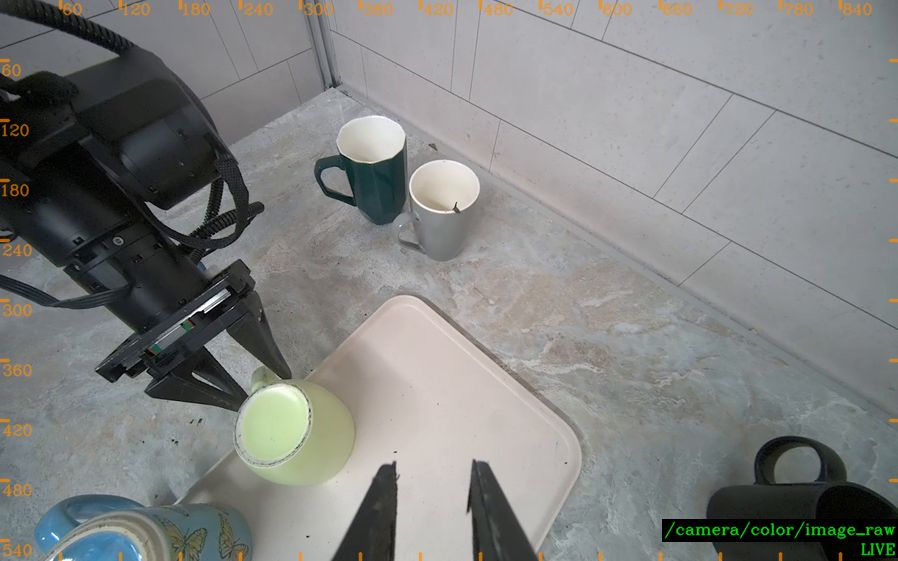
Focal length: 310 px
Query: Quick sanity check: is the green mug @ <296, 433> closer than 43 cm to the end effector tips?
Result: yes
